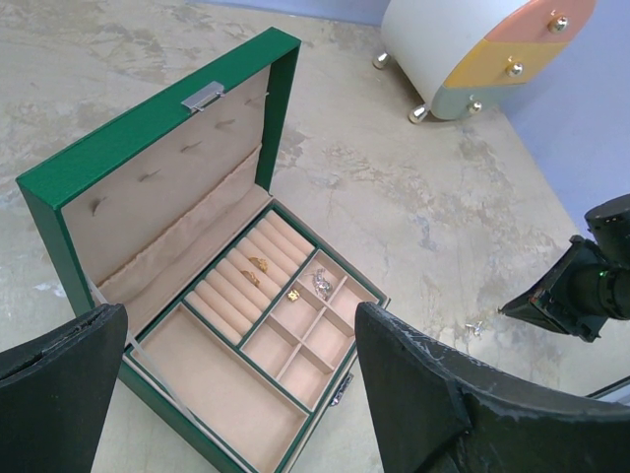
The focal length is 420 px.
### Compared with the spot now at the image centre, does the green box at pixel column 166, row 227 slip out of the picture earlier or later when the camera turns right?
earlier

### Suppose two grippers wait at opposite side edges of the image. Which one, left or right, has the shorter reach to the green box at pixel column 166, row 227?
left

